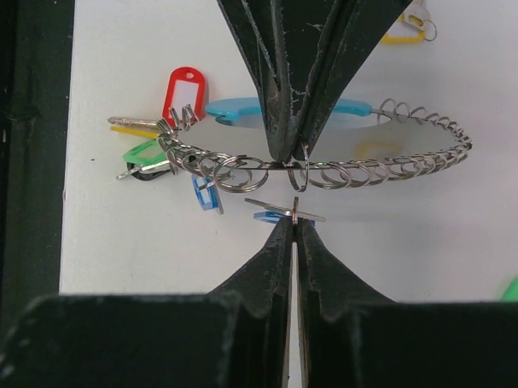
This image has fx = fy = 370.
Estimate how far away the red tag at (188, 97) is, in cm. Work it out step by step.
Real size ~ 2.3 cm
Opposite edges: (166, 96), (202, 98)
Size in pixels = sqrt((202 - 166)**2 + (98 - 96)**2) = 36 px
Depth = focal length * real size / size in pixels = 370 * 2.3 / 36 = 23.6 cm
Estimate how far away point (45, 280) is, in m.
0.224
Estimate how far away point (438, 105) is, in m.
0.306
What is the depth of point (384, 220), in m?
0.285
